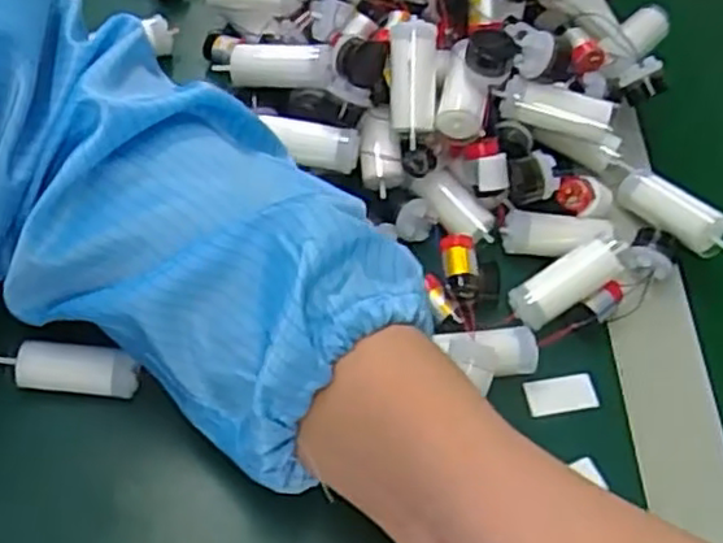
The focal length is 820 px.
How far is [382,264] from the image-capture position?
28.0cm

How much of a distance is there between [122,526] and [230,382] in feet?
0.290

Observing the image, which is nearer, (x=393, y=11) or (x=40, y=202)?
(x=40, y=202)

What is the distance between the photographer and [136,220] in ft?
0.940

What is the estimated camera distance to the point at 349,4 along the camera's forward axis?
395 mm

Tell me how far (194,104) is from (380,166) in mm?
102

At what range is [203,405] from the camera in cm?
30.1

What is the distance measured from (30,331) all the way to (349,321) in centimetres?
15.6

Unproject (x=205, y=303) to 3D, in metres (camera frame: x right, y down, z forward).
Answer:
(-0.053, 0.011, 0.278)

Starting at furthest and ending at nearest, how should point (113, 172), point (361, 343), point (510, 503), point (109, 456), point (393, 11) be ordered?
1. point (393, 11)
2. point (109, 456)
3. point (113, 172)
4. point (361, 343)
5. point (510, 503)

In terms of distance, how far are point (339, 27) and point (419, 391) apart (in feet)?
0.668

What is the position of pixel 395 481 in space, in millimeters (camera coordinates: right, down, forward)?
(10, 64, 253)

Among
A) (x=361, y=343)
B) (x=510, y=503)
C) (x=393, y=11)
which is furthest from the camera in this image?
(x=393, y=11)

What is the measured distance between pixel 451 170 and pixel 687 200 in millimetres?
109

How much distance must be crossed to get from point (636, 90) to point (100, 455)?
30.4cm

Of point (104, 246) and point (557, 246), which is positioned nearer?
point (104, 246)

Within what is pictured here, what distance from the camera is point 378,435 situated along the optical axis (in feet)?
0.837

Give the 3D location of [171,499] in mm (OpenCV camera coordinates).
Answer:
(-76, 92, 329)

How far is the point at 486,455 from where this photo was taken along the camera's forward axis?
0.242 meters

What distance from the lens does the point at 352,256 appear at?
27.2 centimetres

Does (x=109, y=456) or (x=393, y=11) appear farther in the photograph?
(x=393, y=11)

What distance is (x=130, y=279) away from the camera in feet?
0.941

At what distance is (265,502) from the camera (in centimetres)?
33.3
